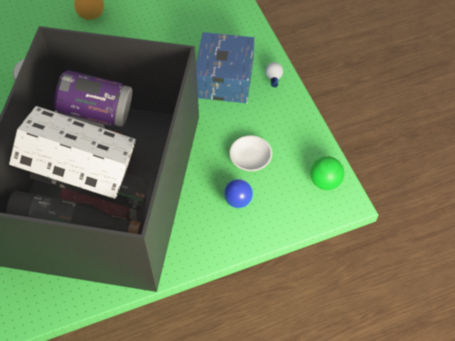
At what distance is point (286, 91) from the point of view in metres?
1.48

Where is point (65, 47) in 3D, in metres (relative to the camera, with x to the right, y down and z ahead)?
(-0.314, -0.237, 1.314)

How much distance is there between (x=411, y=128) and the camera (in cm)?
236.5

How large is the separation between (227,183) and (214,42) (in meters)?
0.33

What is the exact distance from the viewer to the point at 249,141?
54.86 inches

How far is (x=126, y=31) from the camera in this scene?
1.57m

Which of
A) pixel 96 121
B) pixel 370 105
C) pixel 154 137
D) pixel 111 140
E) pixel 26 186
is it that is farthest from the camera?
pixel 370 105

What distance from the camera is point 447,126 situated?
237.1 cm

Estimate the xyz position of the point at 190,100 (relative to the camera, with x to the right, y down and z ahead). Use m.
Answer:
(-0.071, -0.133, 1.290)

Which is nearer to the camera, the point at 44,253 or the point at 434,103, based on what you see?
the point at 44,253

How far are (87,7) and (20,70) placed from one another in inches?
14.72

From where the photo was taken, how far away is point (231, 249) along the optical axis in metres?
1.28

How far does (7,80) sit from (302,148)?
663 millimetres

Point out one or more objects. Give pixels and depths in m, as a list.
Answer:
- ball [238, 193]: 1.280 m

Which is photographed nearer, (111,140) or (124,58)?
(111,140)

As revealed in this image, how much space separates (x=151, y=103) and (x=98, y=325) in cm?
85.6

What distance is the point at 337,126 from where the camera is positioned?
2372 mm

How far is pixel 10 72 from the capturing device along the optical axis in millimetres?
1507
